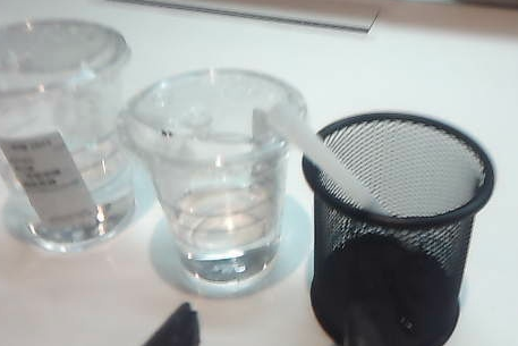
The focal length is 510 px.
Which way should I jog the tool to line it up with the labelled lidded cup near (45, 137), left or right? left
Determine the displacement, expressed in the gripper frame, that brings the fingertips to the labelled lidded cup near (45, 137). 0.139 m to the left, then 0.066 m down, then 0.161 m forward
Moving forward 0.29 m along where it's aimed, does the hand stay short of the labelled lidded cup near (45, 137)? no
